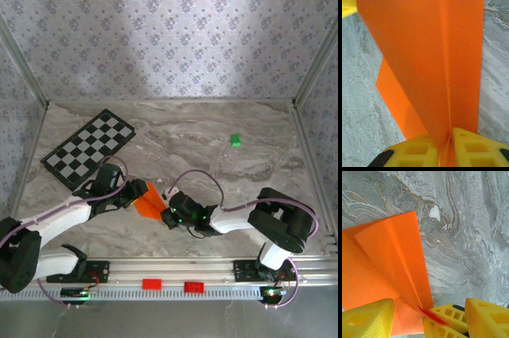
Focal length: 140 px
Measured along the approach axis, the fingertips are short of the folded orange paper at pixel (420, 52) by 5 cm.
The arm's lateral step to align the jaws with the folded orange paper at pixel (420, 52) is 2 cm to the left.
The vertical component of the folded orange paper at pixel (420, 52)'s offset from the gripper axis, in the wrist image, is 5 cm up.
